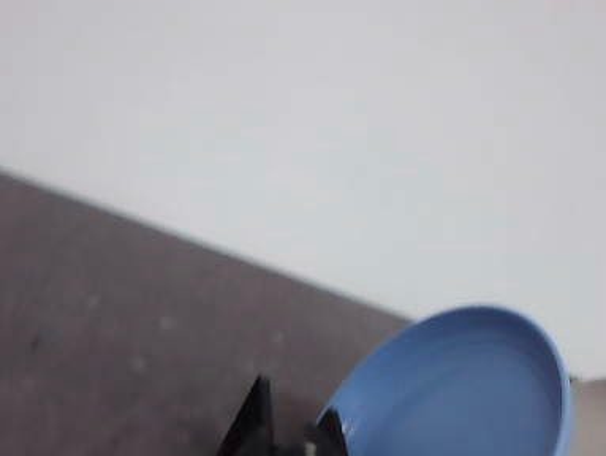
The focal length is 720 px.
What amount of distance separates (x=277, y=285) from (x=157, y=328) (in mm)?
209

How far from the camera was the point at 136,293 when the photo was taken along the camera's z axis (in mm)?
646

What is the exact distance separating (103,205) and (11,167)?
0.10 meters

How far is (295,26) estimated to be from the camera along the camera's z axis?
735 mm

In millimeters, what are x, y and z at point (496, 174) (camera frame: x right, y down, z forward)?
(216, -59, 817)

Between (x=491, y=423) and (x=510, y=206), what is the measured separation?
0.46 metres

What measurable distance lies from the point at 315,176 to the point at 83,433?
42.0cm

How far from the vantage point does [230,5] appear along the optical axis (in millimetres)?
723

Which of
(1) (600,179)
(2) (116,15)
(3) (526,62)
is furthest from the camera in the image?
(1) (600,179)

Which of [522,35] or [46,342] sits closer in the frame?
[46,342]

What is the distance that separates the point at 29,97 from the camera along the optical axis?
73.6 cm

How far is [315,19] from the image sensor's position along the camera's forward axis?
0.73m

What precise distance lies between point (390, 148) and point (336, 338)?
21.7 centimetres

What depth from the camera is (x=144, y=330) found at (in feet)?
1.96

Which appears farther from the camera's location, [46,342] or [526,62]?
[526,62]

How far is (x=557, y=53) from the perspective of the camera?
0.77m

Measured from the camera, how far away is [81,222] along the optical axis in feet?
2.38

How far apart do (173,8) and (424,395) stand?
457 mm

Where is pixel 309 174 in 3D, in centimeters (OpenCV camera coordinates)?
(0.7, -5.8, 79.7)

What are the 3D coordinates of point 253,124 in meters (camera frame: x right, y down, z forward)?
(-0.052, -0.110, 0.770)

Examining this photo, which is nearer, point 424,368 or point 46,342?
point 424,368

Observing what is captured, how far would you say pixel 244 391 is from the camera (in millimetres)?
578

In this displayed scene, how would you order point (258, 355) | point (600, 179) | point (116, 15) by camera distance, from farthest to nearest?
point (600, 179), point (116, 15), point (258, 355)
